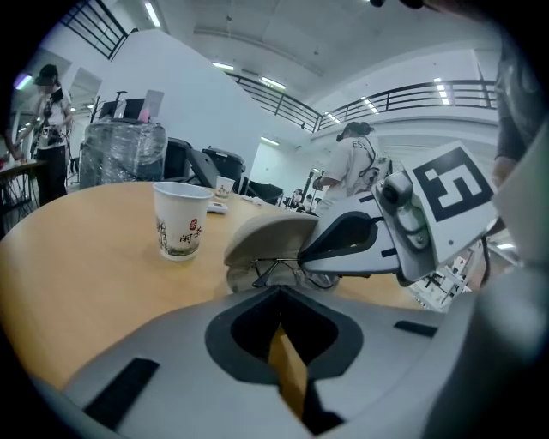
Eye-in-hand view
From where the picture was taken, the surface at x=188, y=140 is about 163 cm away.
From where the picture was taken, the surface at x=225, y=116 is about 173 cm away.
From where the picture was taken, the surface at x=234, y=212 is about 41 cm away.
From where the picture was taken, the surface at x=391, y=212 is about 10 cm away.
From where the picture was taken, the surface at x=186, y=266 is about 14 cm away.
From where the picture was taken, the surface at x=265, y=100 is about 314 cm away.
